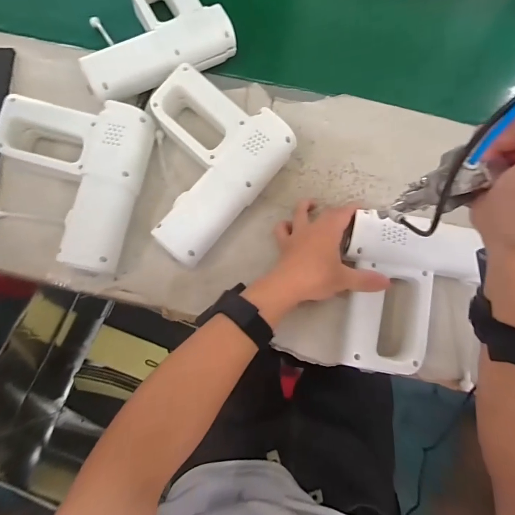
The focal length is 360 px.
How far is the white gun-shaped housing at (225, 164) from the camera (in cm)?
45.4
